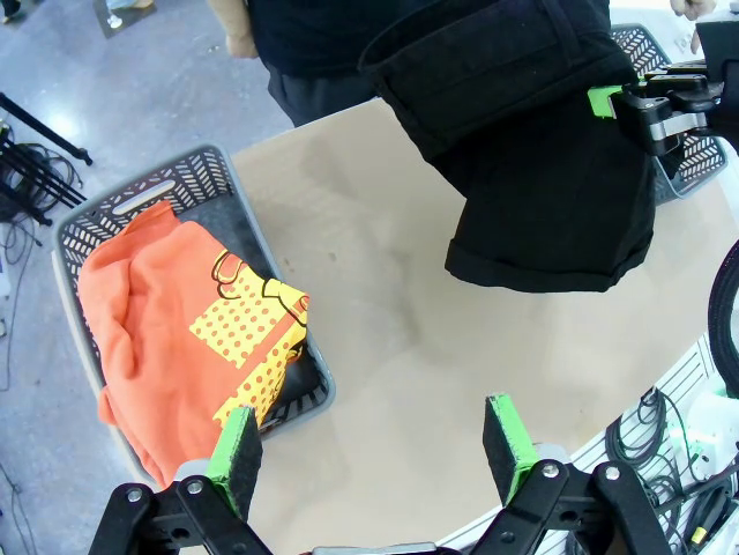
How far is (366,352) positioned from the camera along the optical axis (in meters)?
0.52

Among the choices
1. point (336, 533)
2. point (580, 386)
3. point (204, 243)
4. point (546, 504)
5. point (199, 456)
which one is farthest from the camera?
point (580, 386)

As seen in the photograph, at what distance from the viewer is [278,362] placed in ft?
1.16

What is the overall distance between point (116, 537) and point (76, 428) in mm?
1593

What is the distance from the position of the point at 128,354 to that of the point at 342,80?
64.9cm

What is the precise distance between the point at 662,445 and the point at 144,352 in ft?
3.13

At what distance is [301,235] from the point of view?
0.53 meters

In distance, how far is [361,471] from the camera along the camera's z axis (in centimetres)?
49.0

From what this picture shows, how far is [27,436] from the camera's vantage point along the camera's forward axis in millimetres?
1154

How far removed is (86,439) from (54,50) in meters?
1.84

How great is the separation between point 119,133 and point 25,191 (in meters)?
0.49

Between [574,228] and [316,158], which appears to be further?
[316,158]

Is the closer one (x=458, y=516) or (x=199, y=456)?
(x=199, y=456)

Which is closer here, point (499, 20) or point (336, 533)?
point (499, 20)

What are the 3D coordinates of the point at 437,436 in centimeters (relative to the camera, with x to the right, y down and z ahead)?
(8.9, 20.2, 50.8)

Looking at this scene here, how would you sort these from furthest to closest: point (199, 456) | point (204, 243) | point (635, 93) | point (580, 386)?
1. point (580, 386)
2. point (204, 243)
3. point (199, 456)
4. point (635, 93)

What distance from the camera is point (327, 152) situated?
0.56 meters

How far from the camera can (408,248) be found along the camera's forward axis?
1.786ft

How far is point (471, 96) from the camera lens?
0.947 feet

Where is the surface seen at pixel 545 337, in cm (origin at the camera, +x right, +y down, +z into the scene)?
(24.9, 8.1, 54.8)

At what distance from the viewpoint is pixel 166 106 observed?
4.754 feet

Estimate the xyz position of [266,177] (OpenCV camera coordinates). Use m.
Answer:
(-0.137, -0.136, 0.539)

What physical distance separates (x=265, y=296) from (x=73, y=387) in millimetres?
1354
